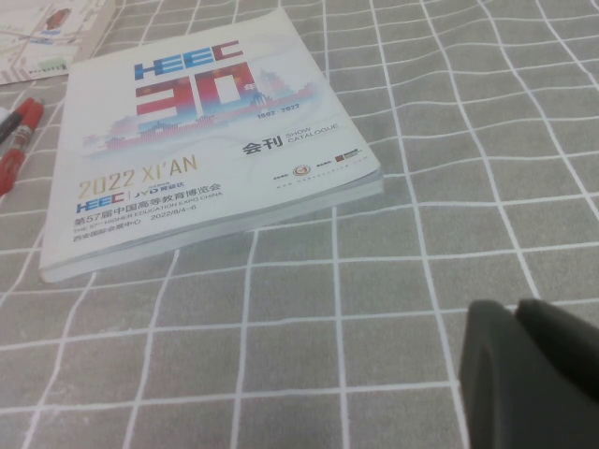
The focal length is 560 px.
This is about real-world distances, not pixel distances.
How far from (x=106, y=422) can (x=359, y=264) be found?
0.142m

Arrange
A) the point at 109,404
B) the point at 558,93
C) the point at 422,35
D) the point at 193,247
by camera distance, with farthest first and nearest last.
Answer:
the point at 422,35 > the point at 558,93 > the point at 193,247 > the point at 109,404

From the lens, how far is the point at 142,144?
1.292ft

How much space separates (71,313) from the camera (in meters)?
0.307

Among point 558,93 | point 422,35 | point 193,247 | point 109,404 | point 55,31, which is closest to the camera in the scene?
point 109,404

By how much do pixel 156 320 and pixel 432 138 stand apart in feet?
0.669

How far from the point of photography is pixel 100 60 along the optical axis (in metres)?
0.498

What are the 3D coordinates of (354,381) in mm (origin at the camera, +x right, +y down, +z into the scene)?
(27, 64, 243)

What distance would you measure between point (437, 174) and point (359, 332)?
12.3 centimetres

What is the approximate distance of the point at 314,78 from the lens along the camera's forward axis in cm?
42.1

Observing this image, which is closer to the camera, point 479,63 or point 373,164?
point 373,164

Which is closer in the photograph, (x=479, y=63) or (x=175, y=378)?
(x=175, y=378)

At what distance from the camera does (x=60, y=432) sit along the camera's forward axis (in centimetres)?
25.1

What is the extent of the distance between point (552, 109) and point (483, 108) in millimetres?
42

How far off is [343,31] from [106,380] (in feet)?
1.184

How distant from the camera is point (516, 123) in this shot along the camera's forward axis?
1.175 feet

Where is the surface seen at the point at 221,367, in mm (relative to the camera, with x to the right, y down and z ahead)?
(-33, 63, 261)

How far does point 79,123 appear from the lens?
0.431 m

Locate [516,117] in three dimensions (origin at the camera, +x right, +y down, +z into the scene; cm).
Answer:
(14.3, -7.3, 36.3)

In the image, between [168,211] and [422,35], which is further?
[422,35]

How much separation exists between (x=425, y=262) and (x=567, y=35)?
25.4 cm

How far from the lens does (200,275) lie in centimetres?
31.1

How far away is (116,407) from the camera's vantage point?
25.6cm
